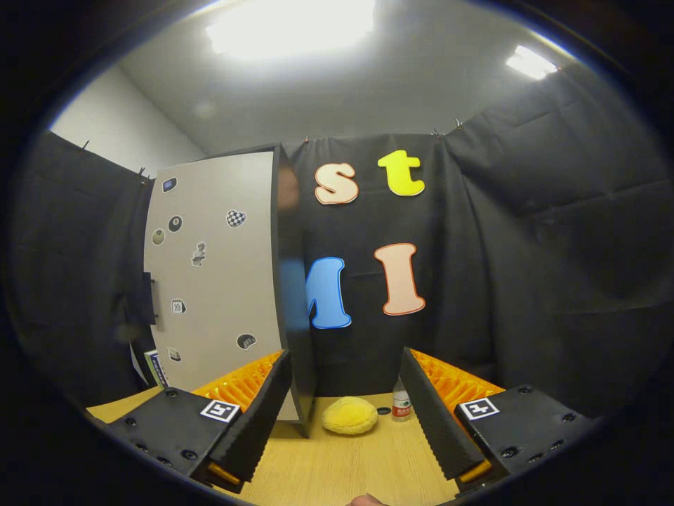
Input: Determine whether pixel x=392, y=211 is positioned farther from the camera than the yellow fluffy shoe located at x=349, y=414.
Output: Yep.
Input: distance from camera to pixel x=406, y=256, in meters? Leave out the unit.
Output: 0.854
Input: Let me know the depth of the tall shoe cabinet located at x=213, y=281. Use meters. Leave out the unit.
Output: 0.479
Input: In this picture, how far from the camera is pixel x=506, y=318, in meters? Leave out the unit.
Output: 0.612
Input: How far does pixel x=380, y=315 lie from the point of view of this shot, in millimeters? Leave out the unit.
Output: 835
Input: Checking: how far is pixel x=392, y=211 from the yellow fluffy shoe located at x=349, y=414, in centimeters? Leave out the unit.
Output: 85.7
